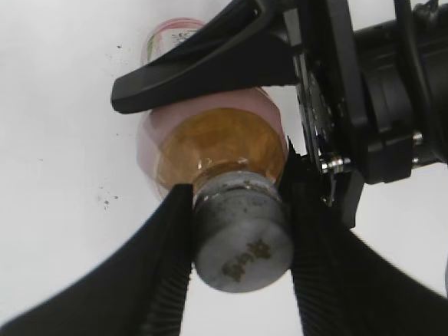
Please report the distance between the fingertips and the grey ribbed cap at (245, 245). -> about 22 millimetres
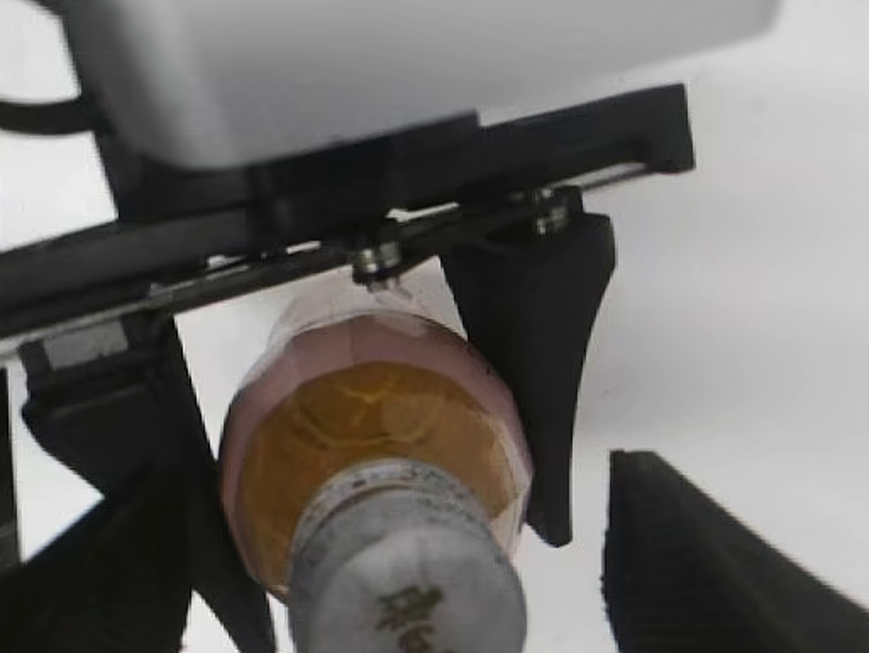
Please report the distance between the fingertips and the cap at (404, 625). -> about 23 millimetres
